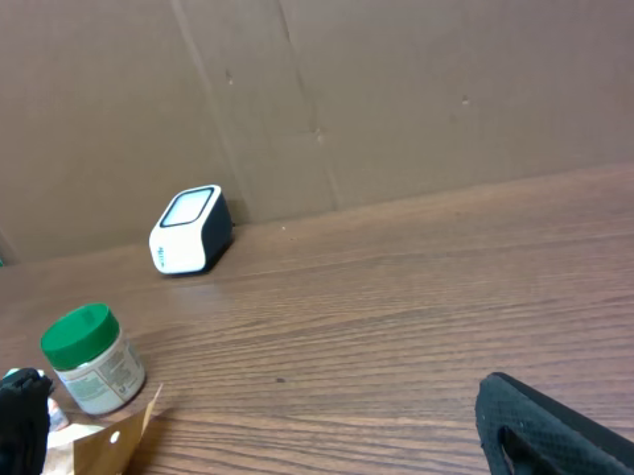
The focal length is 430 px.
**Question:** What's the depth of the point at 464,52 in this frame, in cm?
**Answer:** around 52.2 centimeters

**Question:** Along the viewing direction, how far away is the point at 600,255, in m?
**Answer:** around 0.401 meters

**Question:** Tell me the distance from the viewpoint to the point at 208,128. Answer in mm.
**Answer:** around 644 millimeters

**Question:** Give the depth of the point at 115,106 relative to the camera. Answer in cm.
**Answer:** around 66.5 centimeters

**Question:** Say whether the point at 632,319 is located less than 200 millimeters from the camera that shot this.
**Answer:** no

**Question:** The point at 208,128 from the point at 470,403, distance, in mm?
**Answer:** around 520 millimeters

